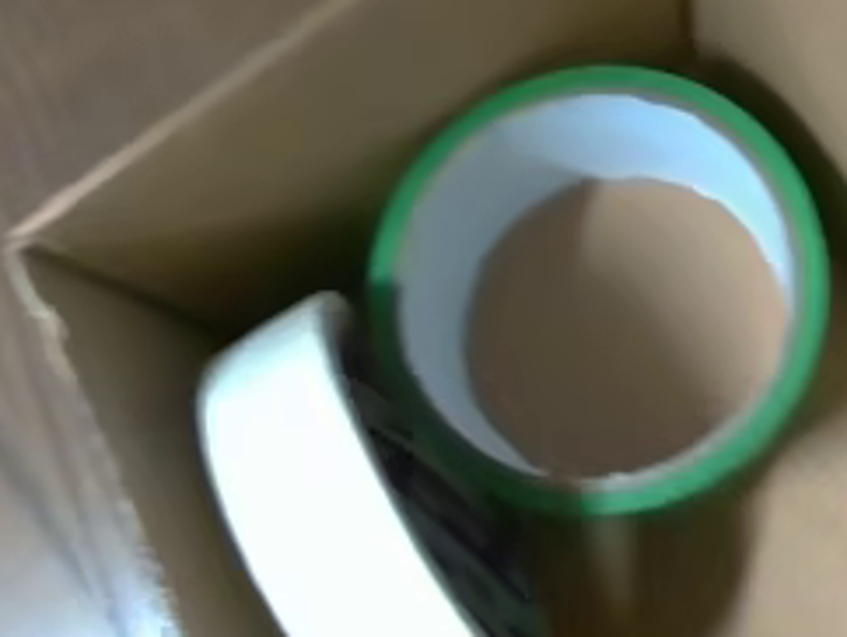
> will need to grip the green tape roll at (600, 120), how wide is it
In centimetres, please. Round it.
Just about 9 centimetres.
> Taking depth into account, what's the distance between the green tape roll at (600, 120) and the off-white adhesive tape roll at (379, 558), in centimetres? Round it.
About 11 centimetres apart.
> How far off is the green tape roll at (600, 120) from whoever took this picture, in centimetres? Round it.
Around 24 centimetres.
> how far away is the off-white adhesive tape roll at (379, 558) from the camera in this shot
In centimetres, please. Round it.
Looks like 18 centimetres.
